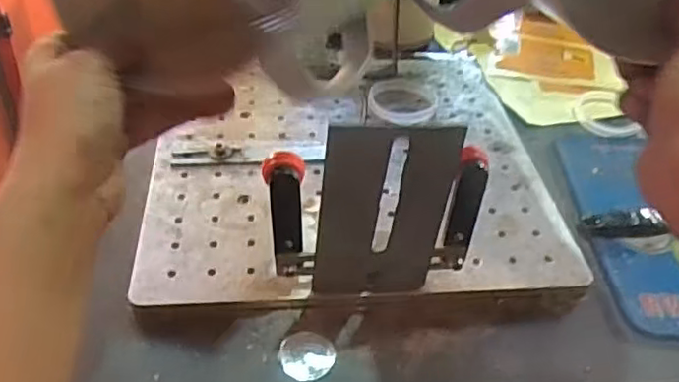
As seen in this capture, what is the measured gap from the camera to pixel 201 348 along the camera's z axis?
37.5 cm

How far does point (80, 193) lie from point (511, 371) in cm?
25.6

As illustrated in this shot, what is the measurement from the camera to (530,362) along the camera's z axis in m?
0.381

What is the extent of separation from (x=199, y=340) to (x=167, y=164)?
0.162m

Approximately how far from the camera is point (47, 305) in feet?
0.909

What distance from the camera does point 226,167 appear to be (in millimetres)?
491

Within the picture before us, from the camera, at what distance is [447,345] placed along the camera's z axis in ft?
1.275

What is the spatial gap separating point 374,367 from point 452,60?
369 millimetres

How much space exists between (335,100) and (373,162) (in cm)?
24.4

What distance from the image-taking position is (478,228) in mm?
454

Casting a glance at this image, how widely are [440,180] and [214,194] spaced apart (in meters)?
0.190

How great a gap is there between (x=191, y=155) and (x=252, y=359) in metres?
0.192

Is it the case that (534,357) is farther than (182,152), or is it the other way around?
(182,152)

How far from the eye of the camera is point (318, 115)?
554 mm

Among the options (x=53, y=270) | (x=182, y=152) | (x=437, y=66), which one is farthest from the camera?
(x=437, y=66)

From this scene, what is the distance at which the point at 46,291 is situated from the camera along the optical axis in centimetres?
27.6

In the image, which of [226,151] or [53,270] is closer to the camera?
[53,270]

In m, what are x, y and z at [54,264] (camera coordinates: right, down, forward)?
(-0.124, 0.032, 0.280)

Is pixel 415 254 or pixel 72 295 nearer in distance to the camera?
pixel 72 295

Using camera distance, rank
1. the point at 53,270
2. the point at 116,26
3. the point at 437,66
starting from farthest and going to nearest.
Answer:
the point at 437,66
the point at 116,26
the point at 53,270

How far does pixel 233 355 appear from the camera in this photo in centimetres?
37.2

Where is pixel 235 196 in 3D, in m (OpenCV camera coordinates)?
(-0.076, 0.004, 0.468)

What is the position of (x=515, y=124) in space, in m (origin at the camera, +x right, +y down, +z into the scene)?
(0.156, -0.059, 0.569)
